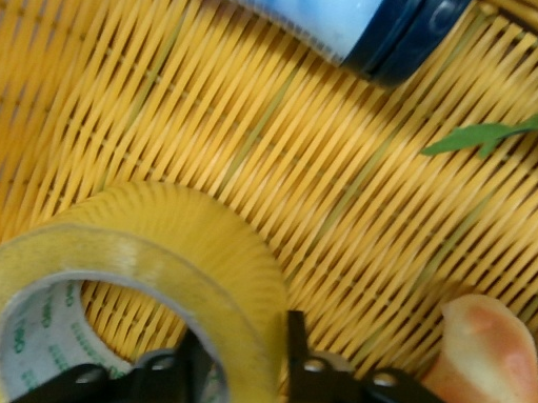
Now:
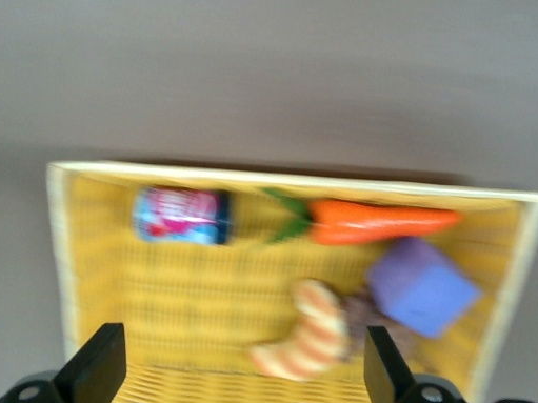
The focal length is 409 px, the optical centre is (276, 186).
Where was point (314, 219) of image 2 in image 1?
out of view
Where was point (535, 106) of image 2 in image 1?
out of view
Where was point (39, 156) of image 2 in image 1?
out of view
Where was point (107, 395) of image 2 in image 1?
on the gripper
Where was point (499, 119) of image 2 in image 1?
out of view
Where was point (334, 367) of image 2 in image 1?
out of view
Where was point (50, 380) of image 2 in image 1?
on the gripper
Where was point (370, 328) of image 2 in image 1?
on the gripper
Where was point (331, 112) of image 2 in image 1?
out of view
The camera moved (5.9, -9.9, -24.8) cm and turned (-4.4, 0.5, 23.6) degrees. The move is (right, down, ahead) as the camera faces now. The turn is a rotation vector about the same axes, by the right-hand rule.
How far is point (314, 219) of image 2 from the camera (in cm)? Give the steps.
Match in image 1: out of view, so can't triangulate
Estimated depth: about 36.7 cm
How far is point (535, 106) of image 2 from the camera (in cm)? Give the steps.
Match in image 1: out of view, so can't triangulate
Estimated depth: about 36.6 cm
